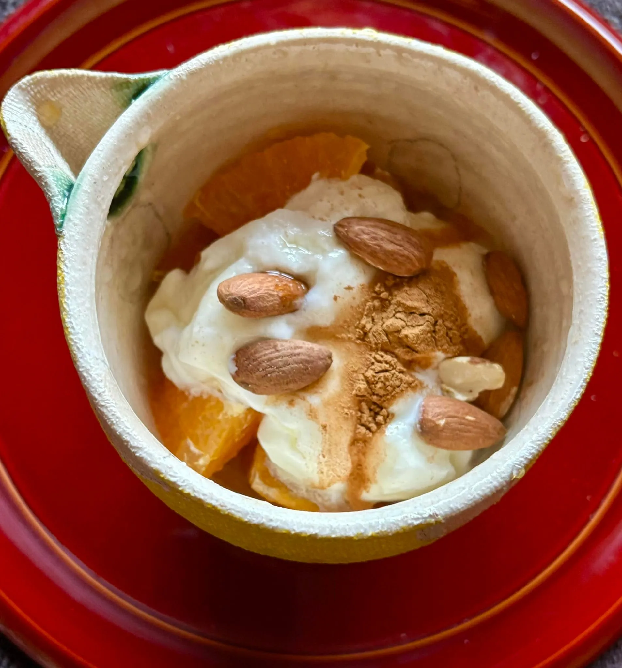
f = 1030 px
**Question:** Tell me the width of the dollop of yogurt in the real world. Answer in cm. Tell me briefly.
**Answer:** About 6.8 centimeters across.

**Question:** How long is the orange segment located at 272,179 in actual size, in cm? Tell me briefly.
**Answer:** 4.4 centimeters or so.

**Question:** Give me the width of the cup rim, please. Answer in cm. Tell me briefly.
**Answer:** Looks like 9.4 centimeters.

